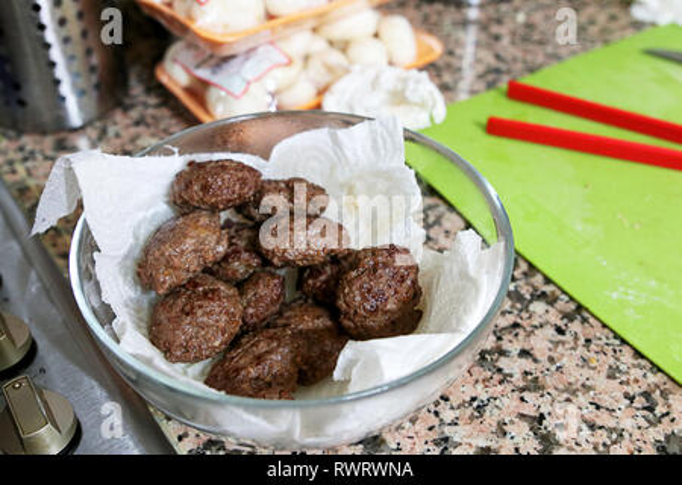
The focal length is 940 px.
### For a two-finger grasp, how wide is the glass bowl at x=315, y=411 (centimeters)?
19.2cm.

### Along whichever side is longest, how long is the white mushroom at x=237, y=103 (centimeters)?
4.5cm.

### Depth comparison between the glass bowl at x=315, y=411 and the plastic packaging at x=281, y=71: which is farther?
The plastic packaging.

